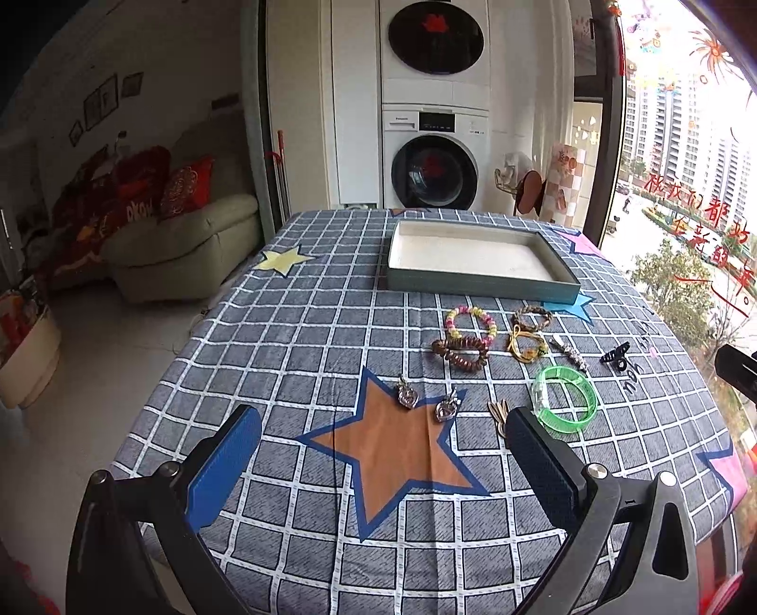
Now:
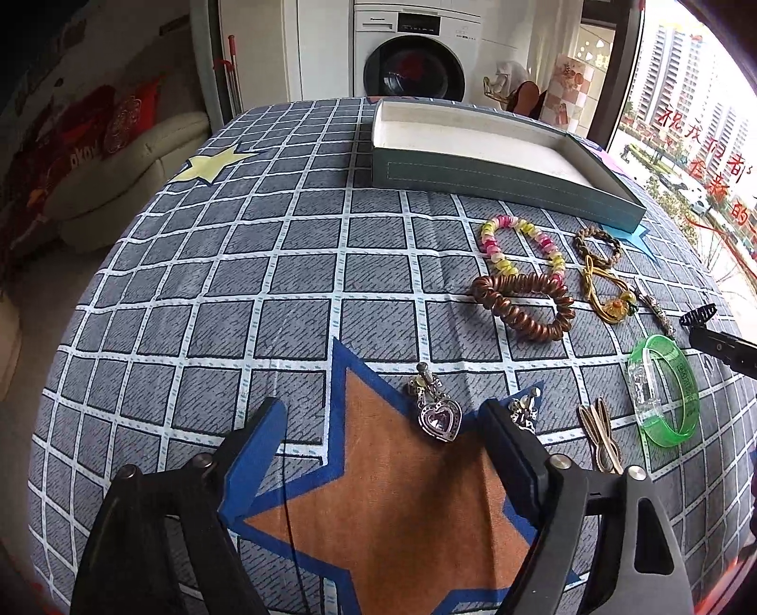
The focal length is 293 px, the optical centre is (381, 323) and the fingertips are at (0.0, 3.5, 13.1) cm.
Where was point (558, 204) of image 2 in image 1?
[509, 293]
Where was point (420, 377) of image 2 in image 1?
[401, 383]
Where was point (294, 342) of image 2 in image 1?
[344, 366]
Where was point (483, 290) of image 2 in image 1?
[437, 347]
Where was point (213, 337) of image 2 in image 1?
[301, 362]
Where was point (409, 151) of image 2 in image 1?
[410, 270]
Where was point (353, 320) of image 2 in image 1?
[373, 358]
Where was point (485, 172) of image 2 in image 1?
[459, 279]
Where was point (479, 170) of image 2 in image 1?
[455, 278]
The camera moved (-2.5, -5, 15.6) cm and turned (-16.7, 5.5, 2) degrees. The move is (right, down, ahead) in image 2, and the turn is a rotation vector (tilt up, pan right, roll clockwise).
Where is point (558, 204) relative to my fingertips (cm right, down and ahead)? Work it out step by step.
In image 1: (509, 293)
Lens distortion: too large to triangulate
Depth by eye ≈ 21.6 cm
Right of the camera ≈ 16.1 cm
Down from the camera ≈ -10.9 cm
From the fingertips = (right, down, depth) - fingertips = (16.1, -10.9, 21.6) - (0.0, 3.5, 13.1) = (16.1, -14.4, 8.5) cm
Between the fingers? no
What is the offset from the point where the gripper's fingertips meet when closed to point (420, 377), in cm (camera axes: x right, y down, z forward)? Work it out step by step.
In image 1: (401, 383)
Lens distortion: small
Corrected for the turn = (401, 383) rotated by (16.7, -5.5, -2) degrees = (373, 296)
Shift in y = 296 - 377 = -81 px
Pixels from centre = 296 - 323 = -27 px
Depth = (focal length * move down - pixels from centre * move ahead) / shift = (293 * (-5) - (-27) * 15.6) / (-81) = (-1465 - (-421.2)) / (-81) = -1043.8 / (-81) = 12.9 cm
Right of the camera = (x - centre x) * depth / focal length = (420 - 381) * 12.9 / 293 = 1.7 cm
Down from the camera = (y - centre y) * depth / focal length = (377 - 323) * 12.9 / 293 = 2.4 cm
From the fingertips = (right, down, depth) - fingertips = (1.7, 2.4, 12.9) - (0.0, 3.5, 13.1) = (1.7, -1.1, -0.2) cm
Between the fingers? maybe
